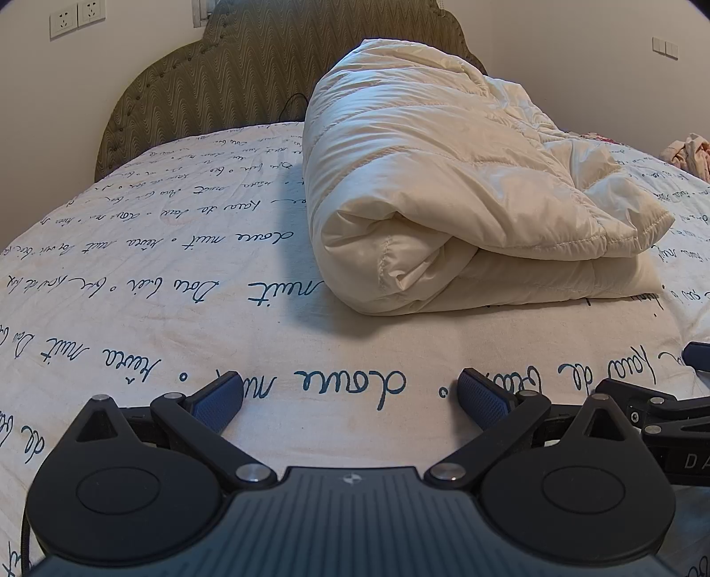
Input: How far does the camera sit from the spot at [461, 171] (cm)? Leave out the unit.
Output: 14.3
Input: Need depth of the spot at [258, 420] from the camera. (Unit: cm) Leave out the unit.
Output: 12.7
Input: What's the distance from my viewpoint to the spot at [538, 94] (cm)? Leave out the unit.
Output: 157.9
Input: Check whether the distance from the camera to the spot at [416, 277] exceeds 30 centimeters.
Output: no
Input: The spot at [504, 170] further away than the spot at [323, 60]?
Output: no
